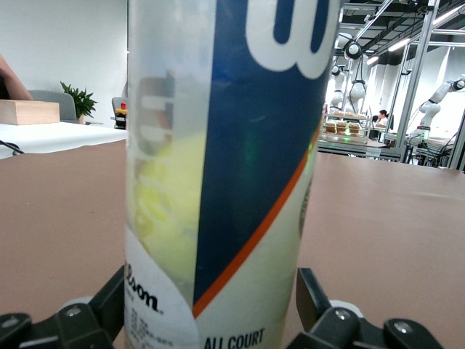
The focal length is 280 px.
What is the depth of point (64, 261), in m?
0.257
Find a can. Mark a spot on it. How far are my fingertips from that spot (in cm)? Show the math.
Where the fingertips would meet: pixel (217, 284), depth ≈ 16.4 cm
Can: pixel (228, 74), depth ≈ 7.4 cm
Ahead = object depth - fingertip depth = 7.4 - 16.4 = -9.0 cm
Right of the fingertips ≈ 0.9 cm
Down from the fingertips ≈ -8.9 cm
Total distance = √(ahead² + right² + down²) = √((-9.0)² + 0.9² + (-8.9)²) = 12.7 cm
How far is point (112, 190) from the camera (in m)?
0.461
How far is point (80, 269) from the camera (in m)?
0.247
